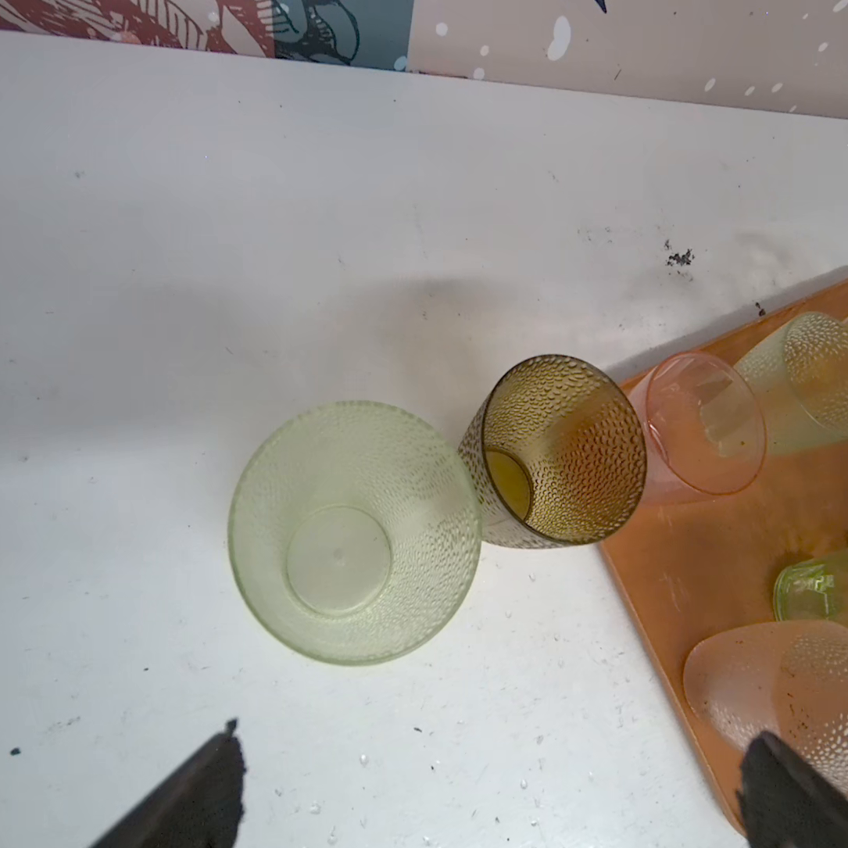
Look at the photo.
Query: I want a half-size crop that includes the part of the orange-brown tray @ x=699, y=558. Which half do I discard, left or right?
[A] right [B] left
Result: [B]
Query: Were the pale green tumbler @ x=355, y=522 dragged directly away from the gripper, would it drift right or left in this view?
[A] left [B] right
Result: [A]
